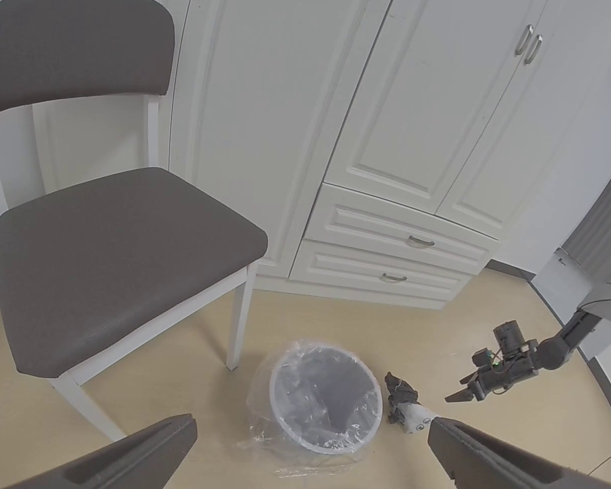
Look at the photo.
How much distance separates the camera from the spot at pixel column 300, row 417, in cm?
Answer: 43.5 centimetres
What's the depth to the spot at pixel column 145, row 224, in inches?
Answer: 14.6 inches
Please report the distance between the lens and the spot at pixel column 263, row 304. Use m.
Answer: 0.887 metres
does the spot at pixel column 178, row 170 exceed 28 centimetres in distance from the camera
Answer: Yes
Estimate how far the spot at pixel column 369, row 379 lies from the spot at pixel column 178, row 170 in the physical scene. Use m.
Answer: 0.678 metres
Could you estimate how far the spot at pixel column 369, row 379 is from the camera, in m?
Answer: 0.489 metres
